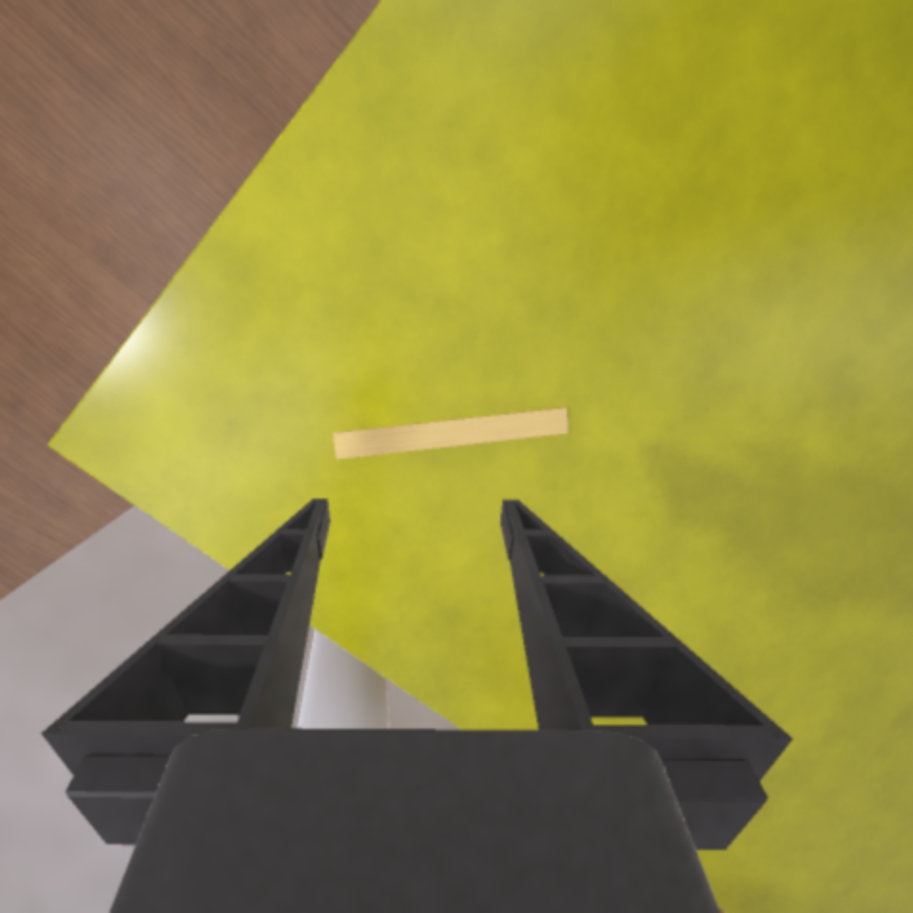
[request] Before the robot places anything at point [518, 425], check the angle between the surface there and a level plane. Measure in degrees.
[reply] roughly 1 deg
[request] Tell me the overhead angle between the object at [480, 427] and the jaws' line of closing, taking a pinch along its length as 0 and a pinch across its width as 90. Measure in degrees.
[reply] roughly 5 deg
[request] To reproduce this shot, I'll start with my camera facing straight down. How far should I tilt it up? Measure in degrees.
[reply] roughly 16 deg
